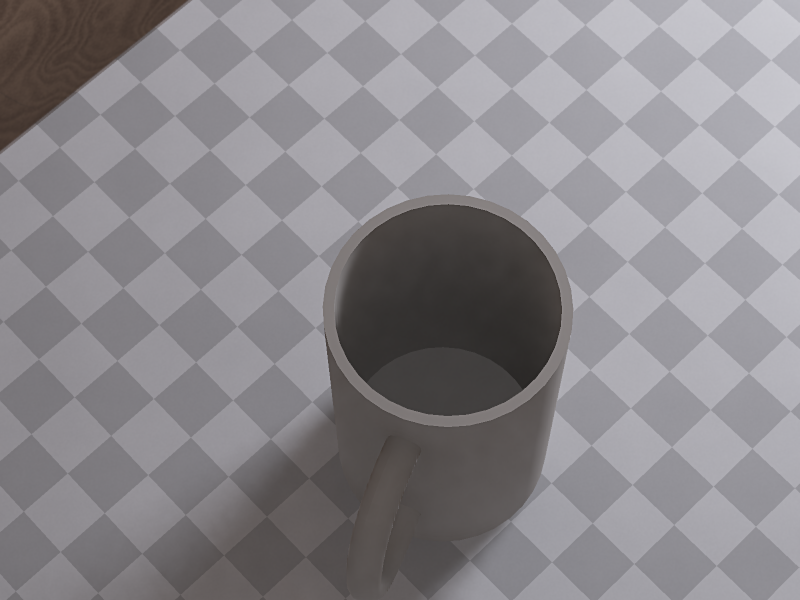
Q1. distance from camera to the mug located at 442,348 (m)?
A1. 0.630

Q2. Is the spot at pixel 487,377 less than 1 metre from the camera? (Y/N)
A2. Y

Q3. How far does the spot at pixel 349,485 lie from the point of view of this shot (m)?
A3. 0.616

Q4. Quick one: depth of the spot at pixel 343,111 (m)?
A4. 0.667

